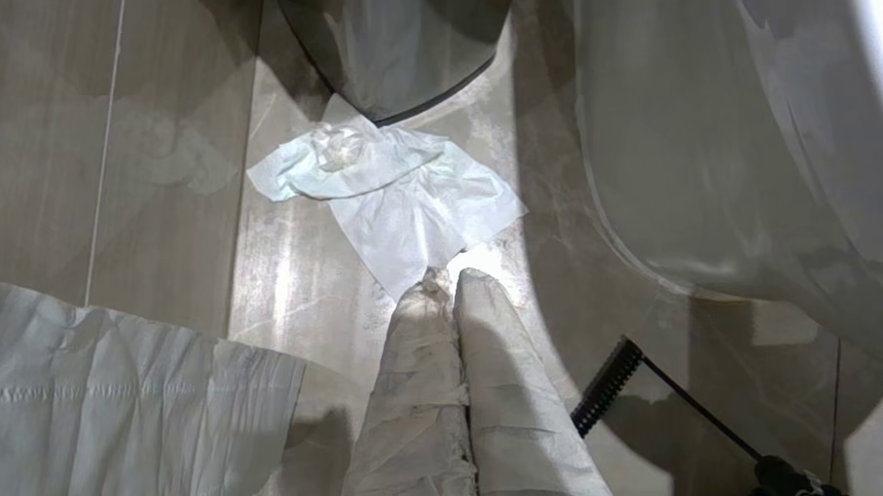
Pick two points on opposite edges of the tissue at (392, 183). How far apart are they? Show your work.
Real span ≈ 13.6 cm
Edge pixels: (348, 238), (432, 134)
Span in pixels = √((432 − 348)² + (238 − 134)²) = 134 px
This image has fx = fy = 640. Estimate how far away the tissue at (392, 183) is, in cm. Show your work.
Distance = focal length × real span ÷ span in pixels = 640 × 13.6 ÷ 134 = 65.0 cm
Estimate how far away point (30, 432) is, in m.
0.157
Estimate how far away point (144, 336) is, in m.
0.215
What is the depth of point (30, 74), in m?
0.303
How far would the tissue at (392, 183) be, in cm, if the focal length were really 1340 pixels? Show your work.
Distance = focal length × real span ÷ span in pixels = 1340 × 13.6 ÷ 134 = 136.0 cm
